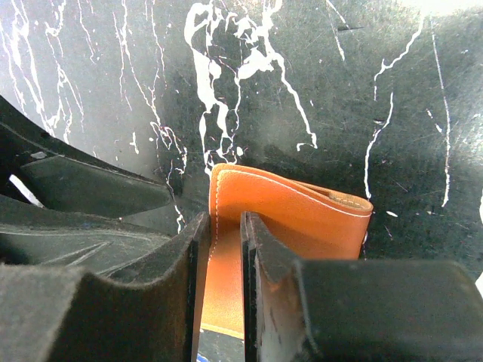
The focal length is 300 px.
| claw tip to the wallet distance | 47 mm |
